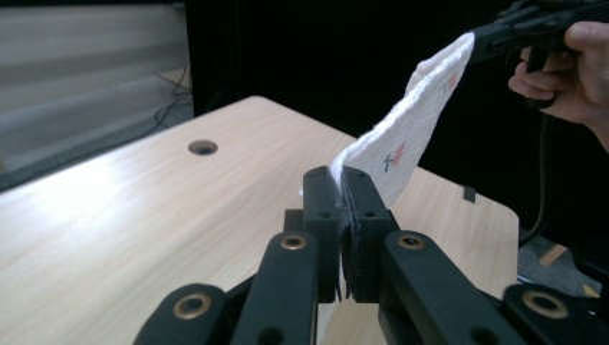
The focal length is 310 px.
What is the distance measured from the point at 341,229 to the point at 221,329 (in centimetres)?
4.3

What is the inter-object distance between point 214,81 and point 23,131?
954 millimetres

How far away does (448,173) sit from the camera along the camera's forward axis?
1.170m

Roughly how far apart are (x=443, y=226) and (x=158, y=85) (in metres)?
2.137

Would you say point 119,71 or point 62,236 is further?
point 119,71

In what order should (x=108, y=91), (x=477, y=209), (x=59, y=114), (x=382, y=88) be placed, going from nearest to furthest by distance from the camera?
(x=477, y=209) < (x=382, y=88) < (x=59, y=114) < (x=108, y=91)

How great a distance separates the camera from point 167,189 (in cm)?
44.6

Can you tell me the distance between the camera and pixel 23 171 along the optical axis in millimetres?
1281

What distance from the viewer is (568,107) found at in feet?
1.105

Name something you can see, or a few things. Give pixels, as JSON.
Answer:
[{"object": "cloth", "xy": [401, 147]}]

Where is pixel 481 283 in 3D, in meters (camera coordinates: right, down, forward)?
(0.233, 0.146, 0.408)

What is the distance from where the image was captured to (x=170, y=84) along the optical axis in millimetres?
2170

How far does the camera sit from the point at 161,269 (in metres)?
0.345

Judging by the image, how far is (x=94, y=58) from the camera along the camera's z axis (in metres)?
1.407

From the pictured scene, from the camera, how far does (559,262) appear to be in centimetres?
141.6

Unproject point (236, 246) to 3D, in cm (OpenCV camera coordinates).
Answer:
(-8.5, 9.2, 38.8)

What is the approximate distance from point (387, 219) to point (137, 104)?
2118mm

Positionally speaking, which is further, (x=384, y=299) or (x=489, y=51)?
(x=489, y=51)
